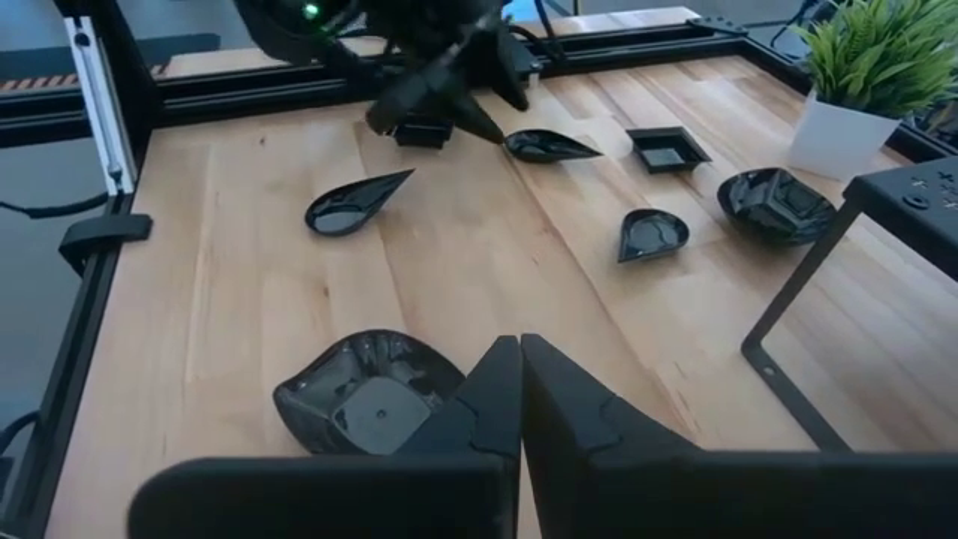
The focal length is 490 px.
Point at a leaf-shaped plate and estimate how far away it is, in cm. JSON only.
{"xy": [367, 393], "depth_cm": 26.9}
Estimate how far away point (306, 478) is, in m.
0.034
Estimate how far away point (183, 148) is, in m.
0.466
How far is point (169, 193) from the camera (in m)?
0.418
